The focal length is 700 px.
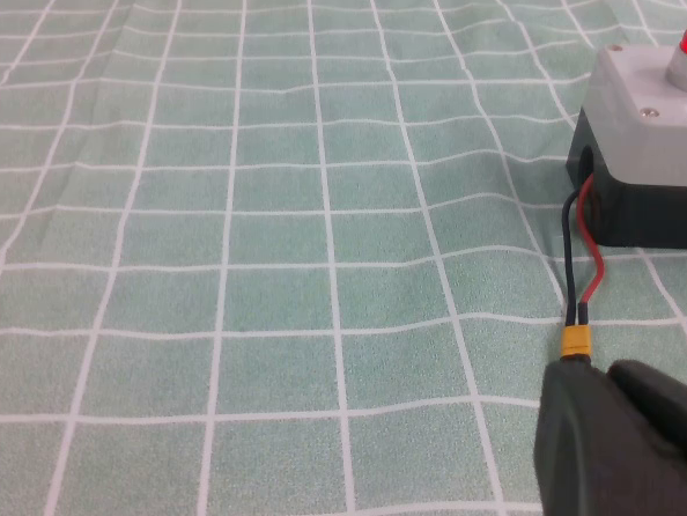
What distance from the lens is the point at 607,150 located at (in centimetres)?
31.3

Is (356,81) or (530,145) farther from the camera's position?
(356,81)

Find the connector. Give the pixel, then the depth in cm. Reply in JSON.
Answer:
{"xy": [575, 345], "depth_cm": 27.6}

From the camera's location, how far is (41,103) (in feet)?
1.506

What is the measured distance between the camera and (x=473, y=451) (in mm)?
250

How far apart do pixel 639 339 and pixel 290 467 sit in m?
0.149

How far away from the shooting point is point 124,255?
34.6cm

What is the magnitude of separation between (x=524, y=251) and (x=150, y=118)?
247mm

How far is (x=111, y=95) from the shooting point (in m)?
0.464

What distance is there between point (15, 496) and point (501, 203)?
250 mm

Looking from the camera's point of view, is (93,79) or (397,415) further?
(93,79)

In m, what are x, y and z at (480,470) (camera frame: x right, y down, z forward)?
(0.047, 0.074, 0.245)

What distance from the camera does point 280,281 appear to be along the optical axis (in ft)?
1.068

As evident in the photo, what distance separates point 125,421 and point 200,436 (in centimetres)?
3.2

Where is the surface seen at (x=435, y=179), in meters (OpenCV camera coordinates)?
(0.049, -0.042, 0.376)

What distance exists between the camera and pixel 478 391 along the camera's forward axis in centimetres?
27.0

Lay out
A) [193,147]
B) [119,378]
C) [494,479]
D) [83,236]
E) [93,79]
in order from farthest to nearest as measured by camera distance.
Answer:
[93,79]
[193,147]
[83,236]
[119,378]
[494,479]

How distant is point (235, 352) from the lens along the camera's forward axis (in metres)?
0.294
